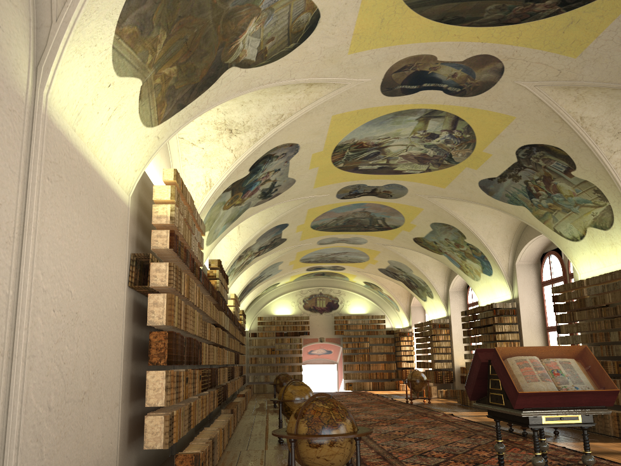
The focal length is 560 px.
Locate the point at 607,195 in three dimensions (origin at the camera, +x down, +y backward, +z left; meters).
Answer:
(-0.90, -13.75, -7.24)

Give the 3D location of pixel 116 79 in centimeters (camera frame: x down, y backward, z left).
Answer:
(-169, -621, 214)

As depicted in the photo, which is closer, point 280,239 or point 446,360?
point 280,239

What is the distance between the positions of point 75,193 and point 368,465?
7.06m

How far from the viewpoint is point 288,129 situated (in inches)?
486

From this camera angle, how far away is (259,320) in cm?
3736

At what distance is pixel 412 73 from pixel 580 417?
720 cm

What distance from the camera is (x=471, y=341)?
22782 mm

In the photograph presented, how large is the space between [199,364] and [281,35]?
21.5ft

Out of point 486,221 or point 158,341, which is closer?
point 158,341

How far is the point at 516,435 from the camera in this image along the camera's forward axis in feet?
44.0

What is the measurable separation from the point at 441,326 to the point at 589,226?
13938mm

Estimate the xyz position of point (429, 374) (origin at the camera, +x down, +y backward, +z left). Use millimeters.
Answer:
(7267, -28854, -6105)

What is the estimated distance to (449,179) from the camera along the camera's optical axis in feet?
56.7

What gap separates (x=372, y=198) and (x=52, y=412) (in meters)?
15.9

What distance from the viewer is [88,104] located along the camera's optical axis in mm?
5860

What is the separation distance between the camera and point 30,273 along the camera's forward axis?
462 centimetres

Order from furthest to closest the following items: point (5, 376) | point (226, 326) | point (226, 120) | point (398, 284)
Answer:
1. point (398, 284)
2. point (226, 326)
3. point (226, 120)
4. point (5, 376)

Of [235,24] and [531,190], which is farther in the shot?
[531,190]

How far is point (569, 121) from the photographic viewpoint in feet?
40.5

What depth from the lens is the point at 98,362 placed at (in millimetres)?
6446

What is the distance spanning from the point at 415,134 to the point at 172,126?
7791 mm

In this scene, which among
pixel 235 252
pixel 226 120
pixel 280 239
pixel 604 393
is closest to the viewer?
pixel 604 393
